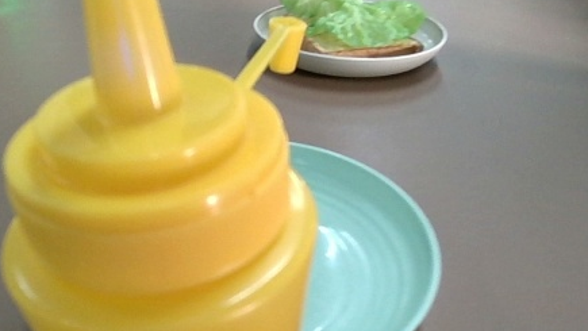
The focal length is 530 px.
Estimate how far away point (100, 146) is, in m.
0.067
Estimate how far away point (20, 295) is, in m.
0.075
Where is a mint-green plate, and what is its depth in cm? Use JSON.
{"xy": [377, 261], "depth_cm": 28.1}
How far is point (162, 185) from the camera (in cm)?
6.7
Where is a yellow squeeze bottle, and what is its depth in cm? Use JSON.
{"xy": [161, 237], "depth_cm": 6.8}
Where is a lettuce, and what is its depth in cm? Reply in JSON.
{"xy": [344, 20], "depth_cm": 50.4}
